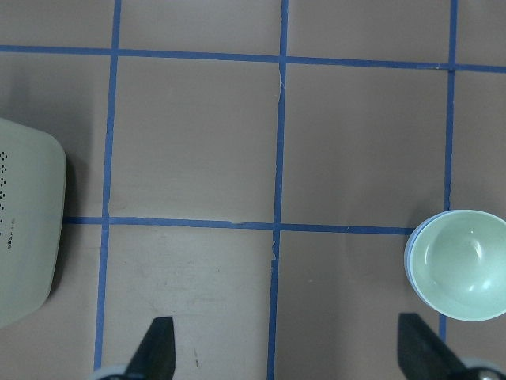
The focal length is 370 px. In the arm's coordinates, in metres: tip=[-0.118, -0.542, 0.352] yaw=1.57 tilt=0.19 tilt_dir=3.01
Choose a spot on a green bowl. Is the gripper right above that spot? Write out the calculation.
Green bowl: pixel (467, 266)
Spot straight below the gripper: (260, 251)
Error right in the image ~ 0.285 m
Error up in the image ~ -0.026 m
Image right, in the arm's axes = (cos(yaw), sin(yaw)) = (cos(1.57), sin(1.57)) = (0.001, 1.000)
Image up, in the arm's axes = (-sin(yaw), cos(yaw)) = (-1.000, 0.001)
Move = error right * image right + error up * image up = 0.285 * (0.001, 1.000) + (-0.026) * (-1.000, 0.001) = (0.026, 0.285) m
New position = tip + move = (-0.118, -0.542) + (0.026, 0.285) = (-0.092, -0.257) m
Distance to move = sqrt(0.026**2 + 0.285**2) = 0.286 m
Lined up (within 0.02 m)? 0.286 >= 0.02, so no
